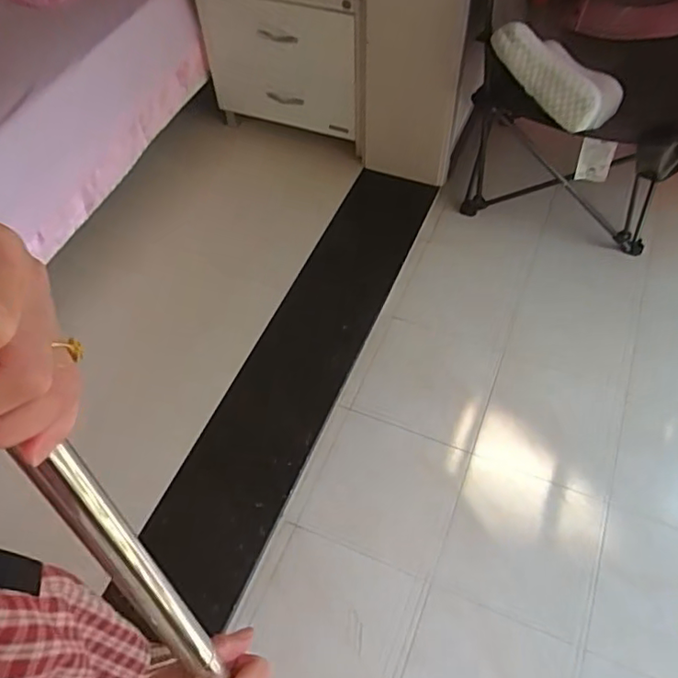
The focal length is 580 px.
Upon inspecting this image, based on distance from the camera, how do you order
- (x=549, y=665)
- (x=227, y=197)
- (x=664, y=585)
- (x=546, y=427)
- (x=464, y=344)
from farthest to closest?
1. (x=227, y=197)
2. (x=464, y=344)
3. (x=546, y=427)
4. (x=664, y=585)
5. (x=549, y=665)

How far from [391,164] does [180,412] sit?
96.9 centimetres

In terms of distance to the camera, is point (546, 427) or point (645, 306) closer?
point (546, 427)

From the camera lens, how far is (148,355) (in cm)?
159.2

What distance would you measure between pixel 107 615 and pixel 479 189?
1.42 meters

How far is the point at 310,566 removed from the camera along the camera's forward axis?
45.65 inches

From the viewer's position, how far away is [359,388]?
139.1cm

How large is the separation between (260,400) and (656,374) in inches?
38.18

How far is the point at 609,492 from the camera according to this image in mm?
1227

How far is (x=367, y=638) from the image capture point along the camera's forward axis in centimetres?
108.0

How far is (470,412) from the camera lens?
1356mm

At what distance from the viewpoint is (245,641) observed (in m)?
0.42

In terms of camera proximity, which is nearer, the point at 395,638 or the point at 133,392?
the point at 395,638

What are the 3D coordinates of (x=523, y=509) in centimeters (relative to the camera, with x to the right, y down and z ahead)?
(38.3, 35.4, 119.5)

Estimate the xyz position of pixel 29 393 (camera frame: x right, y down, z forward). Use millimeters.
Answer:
(-116, 20, 215)

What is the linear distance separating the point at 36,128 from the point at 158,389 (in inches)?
29.29

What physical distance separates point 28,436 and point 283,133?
173.7 cm

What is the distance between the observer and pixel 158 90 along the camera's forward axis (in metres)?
1.57

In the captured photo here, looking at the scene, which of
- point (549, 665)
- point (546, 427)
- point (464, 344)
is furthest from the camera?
point (464, 344)

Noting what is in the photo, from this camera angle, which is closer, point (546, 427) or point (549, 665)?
point (549, 665)

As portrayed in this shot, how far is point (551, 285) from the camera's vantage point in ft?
5.31

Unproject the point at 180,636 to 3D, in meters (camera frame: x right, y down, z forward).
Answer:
(-0.097, 0.181, 0.351)

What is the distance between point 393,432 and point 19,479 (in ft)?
2.65
